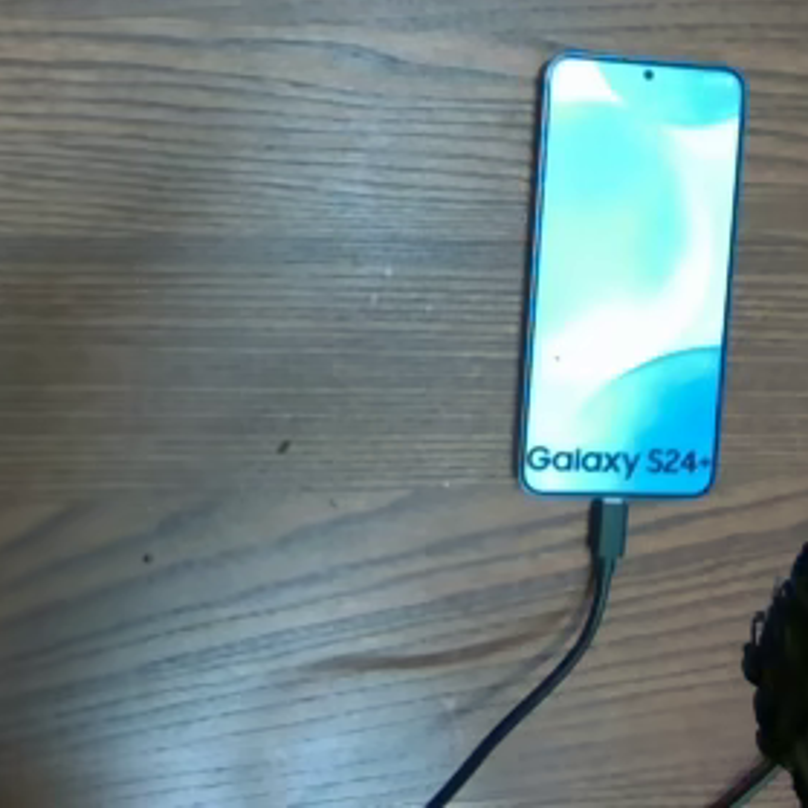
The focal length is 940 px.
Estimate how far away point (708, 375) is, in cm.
34.5
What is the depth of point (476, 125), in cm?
33.5
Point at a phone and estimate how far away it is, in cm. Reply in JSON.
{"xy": [638, 117], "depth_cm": 33.4}
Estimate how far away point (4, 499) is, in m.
0.323
